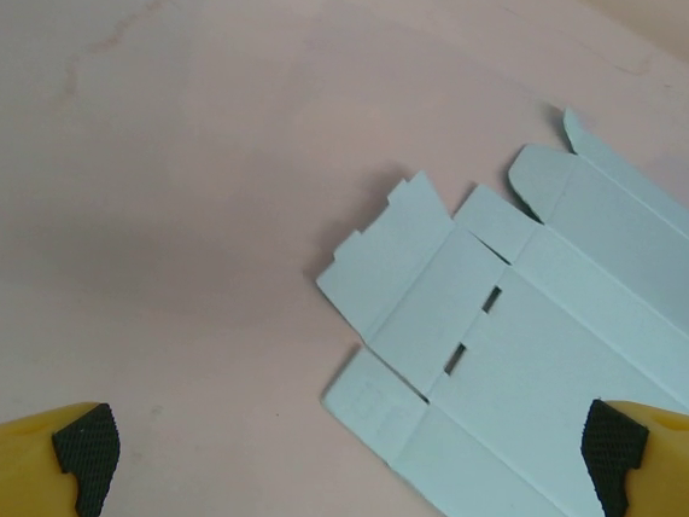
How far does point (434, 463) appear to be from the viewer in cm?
23.3

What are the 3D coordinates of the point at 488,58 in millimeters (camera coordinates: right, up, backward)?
(113, 158, -370)

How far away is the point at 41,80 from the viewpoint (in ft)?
0.713

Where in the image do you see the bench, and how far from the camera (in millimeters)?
[136,143], 226 millimeters

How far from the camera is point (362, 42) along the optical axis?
316 millimetres

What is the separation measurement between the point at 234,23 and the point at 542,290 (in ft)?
0.826

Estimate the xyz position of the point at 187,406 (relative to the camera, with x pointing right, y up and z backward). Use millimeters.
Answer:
(-65, -61, -197)

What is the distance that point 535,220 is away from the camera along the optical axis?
1.072 ft

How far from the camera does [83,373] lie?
0.185 metres

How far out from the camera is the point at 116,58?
0.236 meters

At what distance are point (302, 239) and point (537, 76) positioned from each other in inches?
10.73

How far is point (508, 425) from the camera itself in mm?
259

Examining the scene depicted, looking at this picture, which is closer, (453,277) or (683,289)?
(453,277)

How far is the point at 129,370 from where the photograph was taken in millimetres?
192

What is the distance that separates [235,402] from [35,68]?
0.181 meters

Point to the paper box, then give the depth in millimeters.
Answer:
(547, 335), 294 millimeters

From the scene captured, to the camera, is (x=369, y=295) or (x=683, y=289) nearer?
(x=369, y=295)

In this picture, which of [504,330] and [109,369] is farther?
[504,330]

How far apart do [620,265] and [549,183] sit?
8.1 centimetres
